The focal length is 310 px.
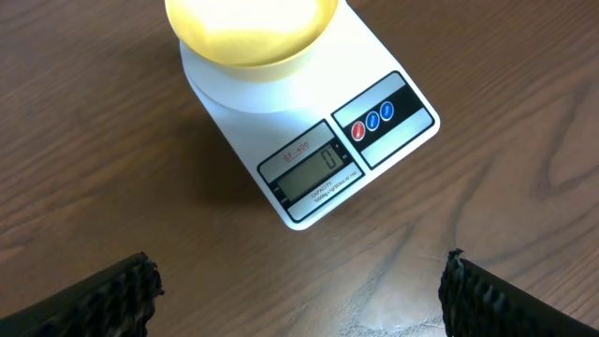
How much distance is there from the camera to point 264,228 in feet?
0.820

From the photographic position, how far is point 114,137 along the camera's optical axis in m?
0.272

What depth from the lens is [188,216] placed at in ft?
0.836

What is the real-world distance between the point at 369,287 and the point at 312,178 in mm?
97

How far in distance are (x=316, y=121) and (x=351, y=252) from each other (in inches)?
4.27

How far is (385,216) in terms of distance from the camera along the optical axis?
0.248 metres

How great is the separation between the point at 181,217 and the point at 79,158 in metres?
0.111

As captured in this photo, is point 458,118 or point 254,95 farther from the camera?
point 458,118

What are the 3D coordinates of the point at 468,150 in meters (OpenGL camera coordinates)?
(0.140, 0.016, -0.255)

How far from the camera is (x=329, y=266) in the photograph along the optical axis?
0.242 meters

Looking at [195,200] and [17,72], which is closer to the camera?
[195,200]

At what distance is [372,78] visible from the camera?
0.813ft

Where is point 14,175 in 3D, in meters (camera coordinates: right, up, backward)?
(-0.258, -0.006, -0.270)

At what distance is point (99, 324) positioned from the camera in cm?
7.3

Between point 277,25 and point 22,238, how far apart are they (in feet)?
0.919

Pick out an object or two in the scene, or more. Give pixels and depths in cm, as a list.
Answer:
- scale [375,122]: 24.4 cm
- bowl [250,27]: 23.8 cm

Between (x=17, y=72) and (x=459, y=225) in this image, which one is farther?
(x=17, y=72)

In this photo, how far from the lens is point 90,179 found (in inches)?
10.45
